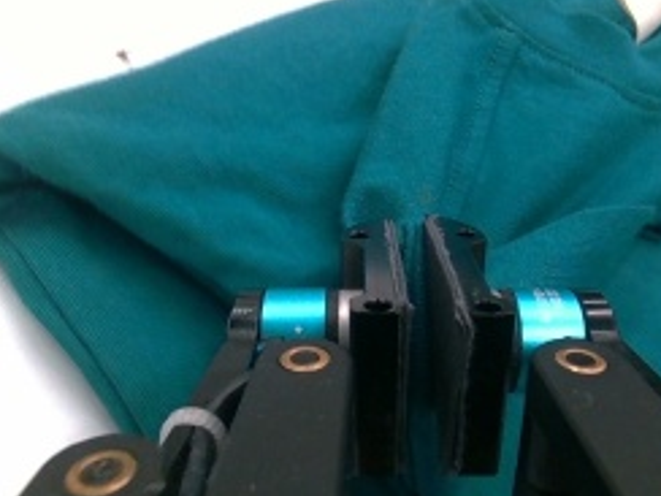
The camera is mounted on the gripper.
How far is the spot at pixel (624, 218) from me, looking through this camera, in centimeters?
16.6
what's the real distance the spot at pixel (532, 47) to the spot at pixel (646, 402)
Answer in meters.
0.140
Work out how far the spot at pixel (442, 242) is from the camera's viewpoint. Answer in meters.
0.098
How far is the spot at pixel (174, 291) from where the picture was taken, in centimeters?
11.6
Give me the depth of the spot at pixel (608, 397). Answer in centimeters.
6.4
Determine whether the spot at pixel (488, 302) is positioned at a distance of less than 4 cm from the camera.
No.
